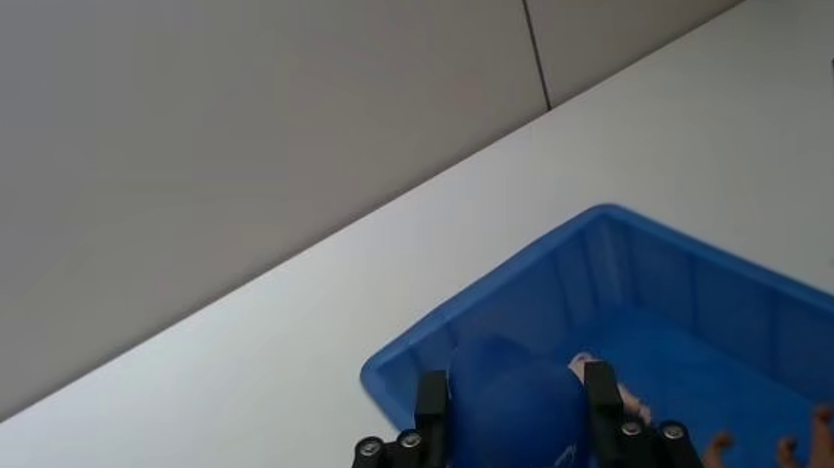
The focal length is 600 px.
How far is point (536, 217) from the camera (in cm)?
49.5
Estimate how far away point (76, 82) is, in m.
0.415
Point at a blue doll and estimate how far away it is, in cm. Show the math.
Position in the image: (520, 428)
Edge pixels: (453, 424), (587, 422)
Apparent size = √((587 − 453)² + (424 − 422)²) = 134 px
Real size ≈ 3.6 cm
Depth = focal length × real size / apparent size = 600 × 3.6 / 134 = 16.1 cm
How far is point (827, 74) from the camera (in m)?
0.582
